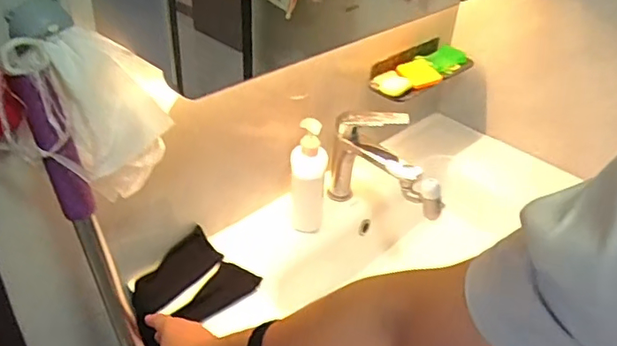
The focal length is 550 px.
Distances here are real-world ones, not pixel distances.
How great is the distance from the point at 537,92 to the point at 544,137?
0.097m

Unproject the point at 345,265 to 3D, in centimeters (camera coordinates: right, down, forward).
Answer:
(6.9, 17.4, 103.4)

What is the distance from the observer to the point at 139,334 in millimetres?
661

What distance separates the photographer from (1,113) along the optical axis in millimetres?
525

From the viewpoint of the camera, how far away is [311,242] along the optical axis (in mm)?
1003

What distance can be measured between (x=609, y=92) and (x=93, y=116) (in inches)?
35.26

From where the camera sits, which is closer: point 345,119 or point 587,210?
point 587,210

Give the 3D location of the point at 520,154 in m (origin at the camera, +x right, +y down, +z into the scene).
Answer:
(0.441, -0.040, 1.144)

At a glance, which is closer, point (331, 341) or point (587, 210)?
point (587, 210)

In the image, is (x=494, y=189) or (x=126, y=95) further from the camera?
(x=494, y=189)

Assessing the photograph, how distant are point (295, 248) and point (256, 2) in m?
0.771

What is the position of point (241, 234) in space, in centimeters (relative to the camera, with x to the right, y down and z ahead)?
(-11.7, 10.7, 96.0)

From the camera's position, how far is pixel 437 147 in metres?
1.196

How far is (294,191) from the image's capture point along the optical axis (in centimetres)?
88.7

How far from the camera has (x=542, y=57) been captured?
106.5 cm

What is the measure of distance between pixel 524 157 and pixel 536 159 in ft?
0.090

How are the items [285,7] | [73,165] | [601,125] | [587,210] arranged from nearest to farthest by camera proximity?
[587,210], [73,165], [601,125], [285,7]

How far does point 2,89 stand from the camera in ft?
1.706

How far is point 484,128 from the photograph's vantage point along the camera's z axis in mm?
1237

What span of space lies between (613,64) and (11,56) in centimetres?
94.7

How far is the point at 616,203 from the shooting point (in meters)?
0.226

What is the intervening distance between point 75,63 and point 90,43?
25 mm

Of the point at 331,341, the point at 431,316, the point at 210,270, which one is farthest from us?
the point at 210,270
